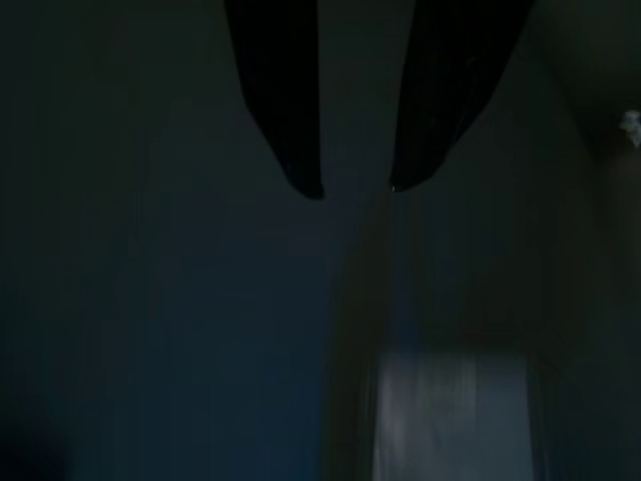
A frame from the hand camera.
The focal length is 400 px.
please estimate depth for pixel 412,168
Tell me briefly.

The camera is 3.6 in from pixel 412,168.

